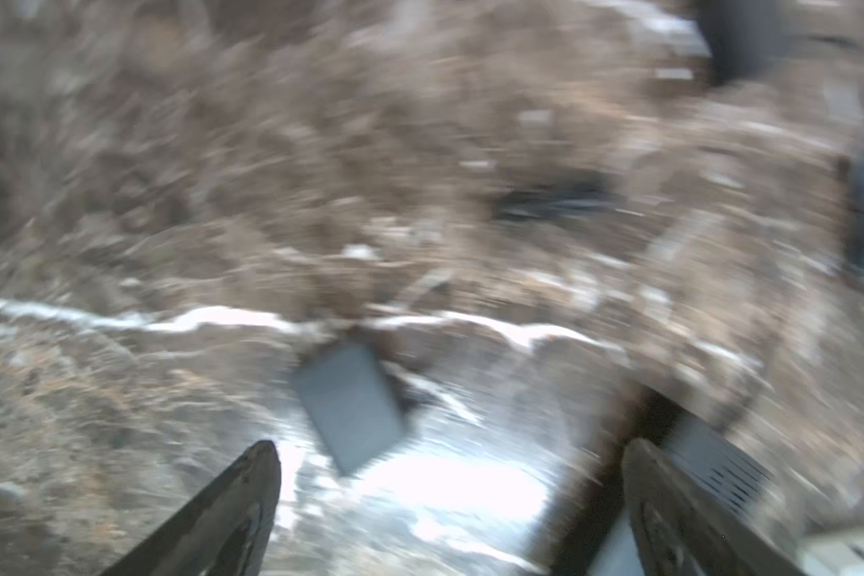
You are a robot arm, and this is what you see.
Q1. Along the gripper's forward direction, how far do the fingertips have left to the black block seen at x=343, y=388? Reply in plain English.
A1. About 4.5 cm along the axis.

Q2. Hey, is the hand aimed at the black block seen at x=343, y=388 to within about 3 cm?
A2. No

